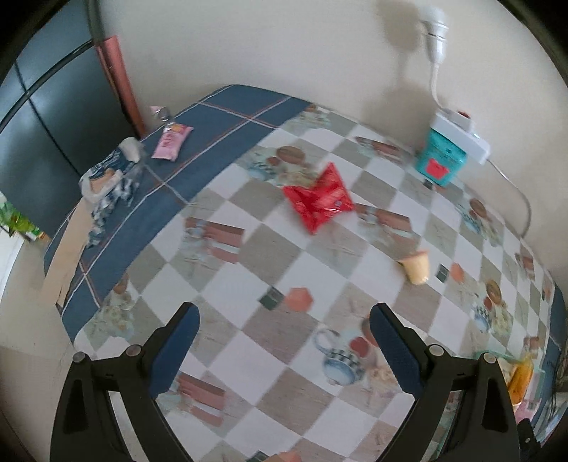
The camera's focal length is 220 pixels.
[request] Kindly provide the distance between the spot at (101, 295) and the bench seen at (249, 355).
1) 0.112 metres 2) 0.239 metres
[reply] 2
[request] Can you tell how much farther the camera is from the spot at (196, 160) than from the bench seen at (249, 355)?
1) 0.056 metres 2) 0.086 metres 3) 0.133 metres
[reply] 3
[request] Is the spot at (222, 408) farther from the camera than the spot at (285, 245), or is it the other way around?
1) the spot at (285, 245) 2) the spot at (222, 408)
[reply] 1
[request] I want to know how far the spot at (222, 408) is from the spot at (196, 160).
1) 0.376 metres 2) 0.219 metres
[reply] 1
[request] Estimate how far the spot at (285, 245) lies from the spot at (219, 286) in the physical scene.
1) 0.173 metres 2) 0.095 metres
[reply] 2
